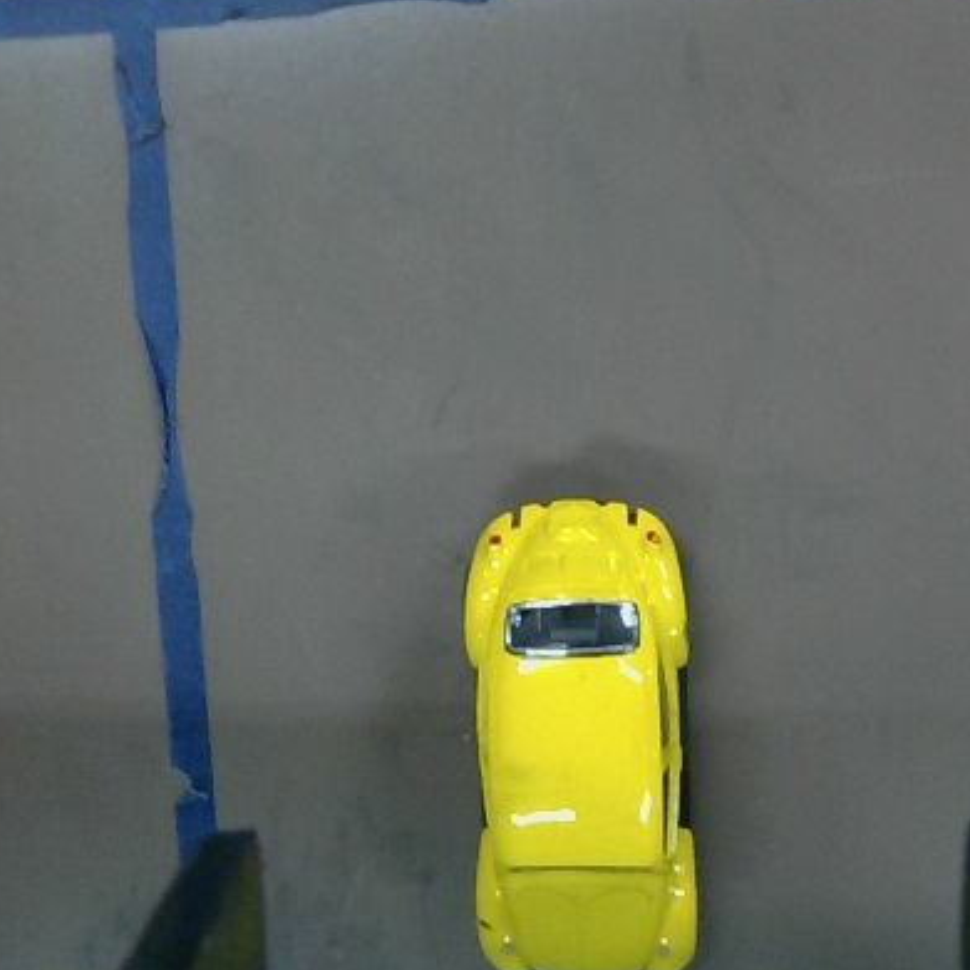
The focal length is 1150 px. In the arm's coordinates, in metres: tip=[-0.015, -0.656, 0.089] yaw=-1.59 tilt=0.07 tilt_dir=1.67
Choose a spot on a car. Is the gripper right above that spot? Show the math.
Car: pixel (574, 581)
Going straight down, the gripper lands at: (608, 712)
Gap right in the picture ≈ -0.006 m
Gap up in the picture ≈ 0.023 m
Picture right, in the arm's axes = (cos(yaw), sin(yaw)) = (cos(-1.59), sin(-1.59)) = (-0.019, -1.000)
Picture up, in the arm's axes = (-sin(yaw), cos(yaw)) = (1.000, -0.019)
Move = gap right · picture right + gap up · picture up = -0.006 · (-0.019, -1.000) + 0.023 · (1.000, -0.019) = (0.023, 0.006) m
New position = tip + move = (-0.015, -0.656) + (0.023, 0.006) = (0.008, -0.650) m
Length of the move = √(0.023² + 0.006²) = 0.024 m
Lined up (within 0.02 m)? 0.024 ≥ 0.02, so no
